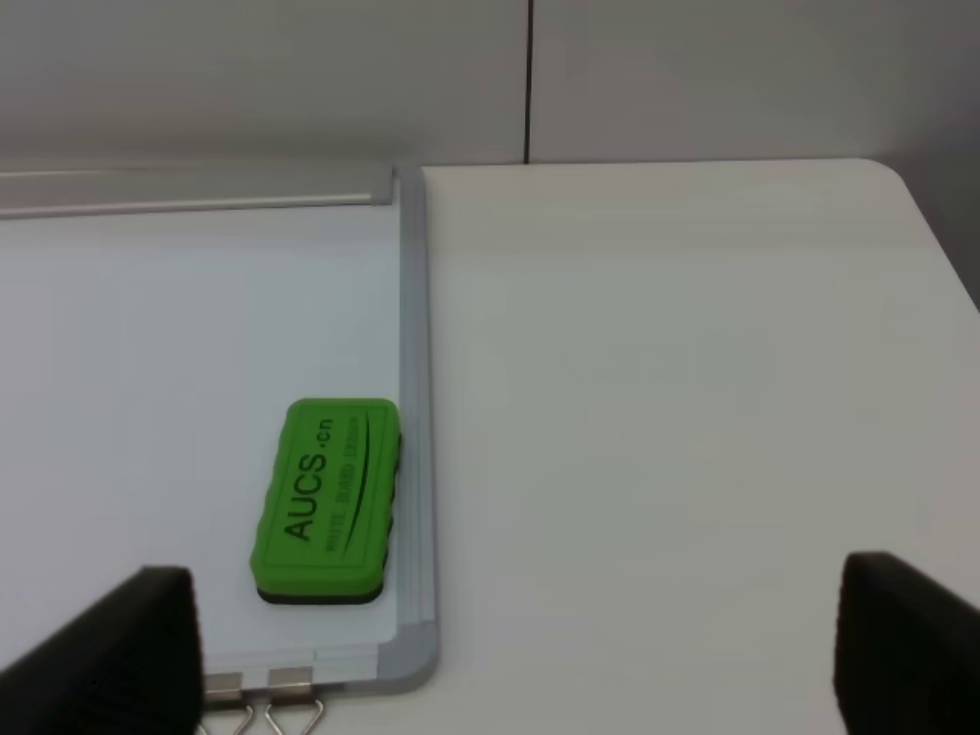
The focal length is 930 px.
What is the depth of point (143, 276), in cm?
57.9
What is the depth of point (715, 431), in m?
0.496
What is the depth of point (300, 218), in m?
0.620
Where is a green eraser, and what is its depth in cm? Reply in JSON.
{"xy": [322, 539], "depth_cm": 41.8}
